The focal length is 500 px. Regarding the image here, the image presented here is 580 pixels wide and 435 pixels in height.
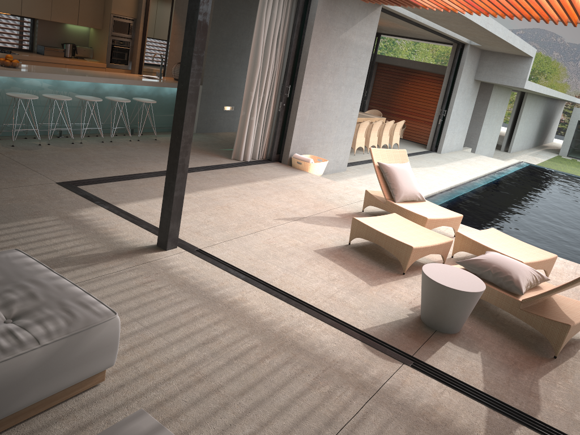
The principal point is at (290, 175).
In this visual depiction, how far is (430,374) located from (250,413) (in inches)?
49.4

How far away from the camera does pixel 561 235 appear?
8.42 metres

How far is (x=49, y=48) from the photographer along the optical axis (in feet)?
30.1

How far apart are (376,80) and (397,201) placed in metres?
15.6

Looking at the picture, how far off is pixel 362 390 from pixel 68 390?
156cm

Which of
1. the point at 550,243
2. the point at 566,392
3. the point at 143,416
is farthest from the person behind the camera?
the point at 550,243

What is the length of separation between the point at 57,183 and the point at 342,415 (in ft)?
13.1

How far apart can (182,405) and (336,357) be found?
1050 millimetres

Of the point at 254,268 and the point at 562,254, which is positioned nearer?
the point at 254,268

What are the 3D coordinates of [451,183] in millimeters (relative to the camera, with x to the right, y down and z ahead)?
(3557, 170, 11008)

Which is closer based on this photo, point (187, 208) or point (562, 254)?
point (187, 208)

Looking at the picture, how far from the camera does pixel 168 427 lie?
2332 millimetres

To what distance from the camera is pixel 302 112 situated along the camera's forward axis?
824 cm

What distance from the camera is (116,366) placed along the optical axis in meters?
2.67

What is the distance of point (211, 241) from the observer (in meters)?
4.61

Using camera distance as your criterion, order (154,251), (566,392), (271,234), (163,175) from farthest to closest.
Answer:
(163,175) → (271,234) → (154,251) → (566,392)

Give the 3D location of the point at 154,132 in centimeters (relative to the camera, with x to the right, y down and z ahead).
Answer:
(-221, -70, 816)

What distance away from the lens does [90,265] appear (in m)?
3.70

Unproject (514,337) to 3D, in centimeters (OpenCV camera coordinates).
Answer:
(174, 126, 388)

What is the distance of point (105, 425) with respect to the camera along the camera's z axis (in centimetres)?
228

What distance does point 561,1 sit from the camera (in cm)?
508

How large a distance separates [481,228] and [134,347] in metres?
6.40

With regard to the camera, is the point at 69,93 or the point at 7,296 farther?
the point at 69,93
